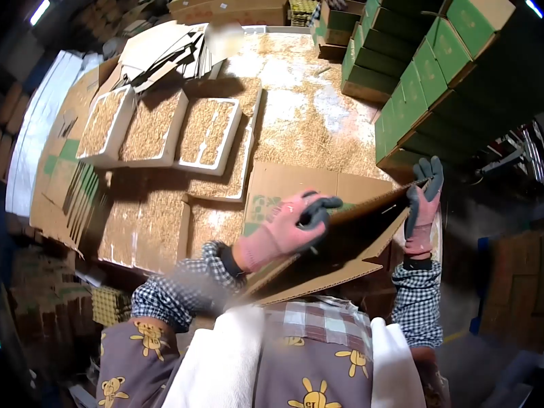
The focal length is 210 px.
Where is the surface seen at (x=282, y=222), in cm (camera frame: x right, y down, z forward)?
(1.3, 2.5, 27.7)

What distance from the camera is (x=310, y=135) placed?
0.678 meters

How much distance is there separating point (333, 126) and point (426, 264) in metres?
0.576

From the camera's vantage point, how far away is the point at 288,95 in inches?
28.88

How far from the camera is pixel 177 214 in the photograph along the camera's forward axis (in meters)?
0.589

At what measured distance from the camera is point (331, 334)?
0.200 metres

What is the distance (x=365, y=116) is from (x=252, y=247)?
70.3 cm

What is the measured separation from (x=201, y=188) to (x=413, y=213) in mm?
546

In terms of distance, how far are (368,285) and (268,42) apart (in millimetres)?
1133

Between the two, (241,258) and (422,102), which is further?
(422,102)

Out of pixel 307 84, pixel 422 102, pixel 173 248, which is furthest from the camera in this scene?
pixel 307 84

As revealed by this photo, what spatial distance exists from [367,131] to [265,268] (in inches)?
26.07

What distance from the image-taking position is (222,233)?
644 mm

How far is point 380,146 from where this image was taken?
62.9 cm

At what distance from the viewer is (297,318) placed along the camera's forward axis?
0.745 feet

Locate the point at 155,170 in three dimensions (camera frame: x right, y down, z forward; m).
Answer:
(-0.393, -0.110, 0.615)

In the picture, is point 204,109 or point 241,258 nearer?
point 241,258

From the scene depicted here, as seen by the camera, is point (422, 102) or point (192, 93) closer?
point (422, 102)

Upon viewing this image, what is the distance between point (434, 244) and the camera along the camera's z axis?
0.591m

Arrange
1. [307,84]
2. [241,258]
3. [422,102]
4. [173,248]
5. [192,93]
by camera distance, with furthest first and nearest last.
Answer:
1. [307,84]
2. [192,93]
3. [173,248]
4. [422,102]
5. [241,258]

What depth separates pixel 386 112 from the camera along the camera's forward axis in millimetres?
571

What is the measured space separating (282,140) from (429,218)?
53.8 cm

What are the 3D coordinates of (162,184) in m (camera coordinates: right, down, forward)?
(-0.354, -0.063, 0.608)
